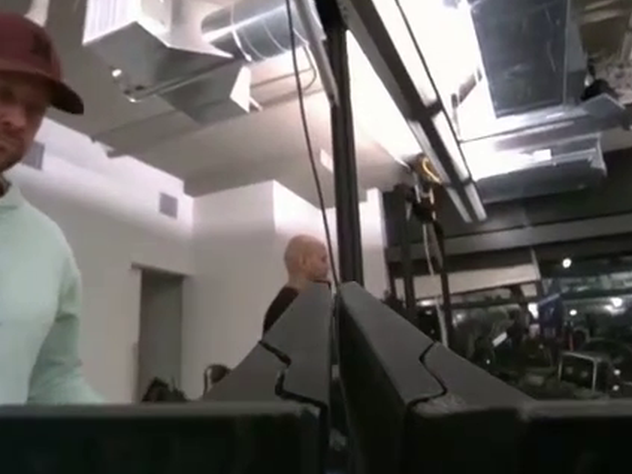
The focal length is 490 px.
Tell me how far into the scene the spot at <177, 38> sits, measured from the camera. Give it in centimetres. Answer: About 239.7 centimetres
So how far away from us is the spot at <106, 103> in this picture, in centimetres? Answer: About 354.6 centimetres
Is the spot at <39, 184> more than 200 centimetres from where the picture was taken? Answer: Yes
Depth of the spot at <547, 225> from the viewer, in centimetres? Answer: About 436.6 centimetres
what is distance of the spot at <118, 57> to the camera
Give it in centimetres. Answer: About 245.8 centimetres
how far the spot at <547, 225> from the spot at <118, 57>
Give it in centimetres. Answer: About 370.6 centimetres
